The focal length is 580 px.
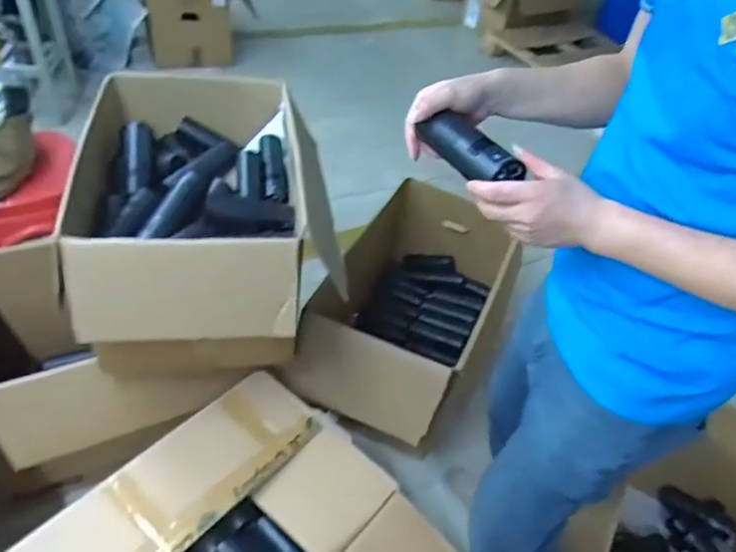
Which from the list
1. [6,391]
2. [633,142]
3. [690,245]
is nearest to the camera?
[690,245]

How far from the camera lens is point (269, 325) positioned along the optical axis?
0.98 m

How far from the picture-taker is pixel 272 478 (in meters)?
1.04

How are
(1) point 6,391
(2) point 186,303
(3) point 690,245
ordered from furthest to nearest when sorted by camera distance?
(1) point 6,391 → (2) point 186,303 → (3) point 690,245

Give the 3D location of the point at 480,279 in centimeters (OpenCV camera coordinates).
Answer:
(35.9, 1.1, 181.5)

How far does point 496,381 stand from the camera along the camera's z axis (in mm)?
1109

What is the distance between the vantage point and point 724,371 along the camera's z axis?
612mm

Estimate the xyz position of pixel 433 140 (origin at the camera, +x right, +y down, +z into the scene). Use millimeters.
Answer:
(83, -171, 724)

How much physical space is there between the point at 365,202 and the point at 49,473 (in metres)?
1.61

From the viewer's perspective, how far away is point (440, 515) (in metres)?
1.45

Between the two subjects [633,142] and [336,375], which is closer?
[633,142]

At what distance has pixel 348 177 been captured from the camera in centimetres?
255.8

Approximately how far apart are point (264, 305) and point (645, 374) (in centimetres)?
59.7

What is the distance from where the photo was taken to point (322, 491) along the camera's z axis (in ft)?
3.40

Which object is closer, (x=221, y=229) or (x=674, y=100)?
(x=674, y=100)

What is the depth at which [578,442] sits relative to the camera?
2.469 ft

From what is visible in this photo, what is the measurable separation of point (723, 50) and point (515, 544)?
712 millimetres

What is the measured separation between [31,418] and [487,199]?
0.98 metres

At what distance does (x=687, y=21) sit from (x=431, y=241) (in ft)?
4.41

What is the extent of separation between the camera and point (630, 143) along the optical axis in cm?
62.2

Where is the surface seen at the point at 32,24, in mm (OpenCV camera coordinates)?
(-1305, -982, 2348)

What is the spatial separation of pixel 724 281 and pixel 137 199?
3.229 feet

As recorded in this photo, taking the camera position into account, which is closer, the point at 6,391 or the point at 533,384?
the point at 533,384
